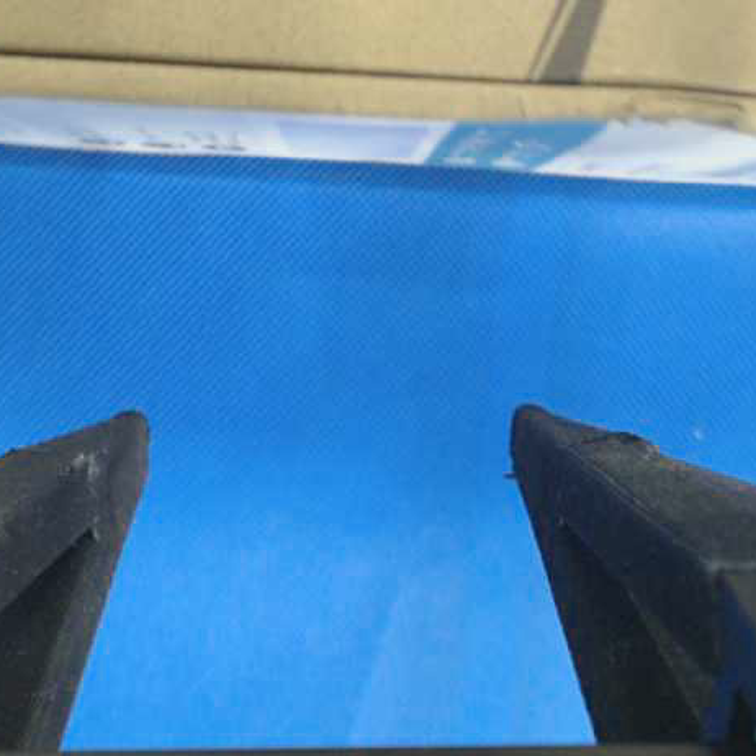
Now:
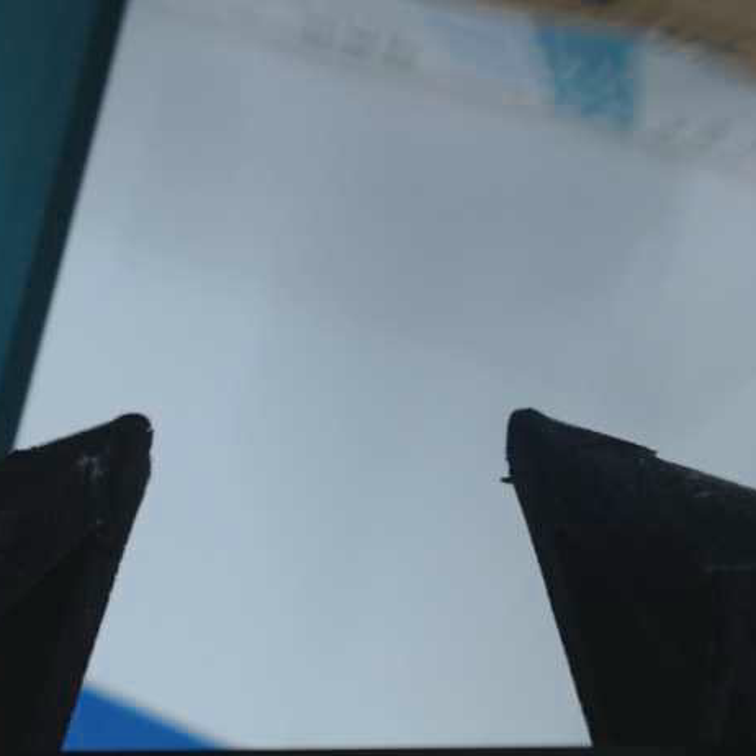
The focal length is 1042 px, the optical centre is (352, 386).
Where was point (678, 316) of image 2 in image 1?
out of view
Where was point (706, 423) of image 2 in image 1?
out of view
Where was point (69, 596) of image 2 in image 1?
on the gripper
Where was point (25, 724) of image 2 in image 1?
on the gripper
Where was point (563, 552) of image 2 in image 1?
on the gripper
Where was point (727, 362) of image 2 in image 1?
out of view
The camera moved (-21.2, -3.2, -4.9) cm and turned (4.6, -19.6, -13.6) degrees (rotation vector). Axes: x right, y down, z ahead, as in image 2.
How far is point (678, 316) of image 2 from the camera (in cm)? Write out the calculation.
Match in image 1: out of view, so can't triangulate
Estimated depth ≈ 25.3 cm
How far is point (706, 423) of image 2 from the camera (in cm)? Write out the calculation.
Match in image 1: out of view, so can't triangulate
Estimated depth ≈ 25.4 cm
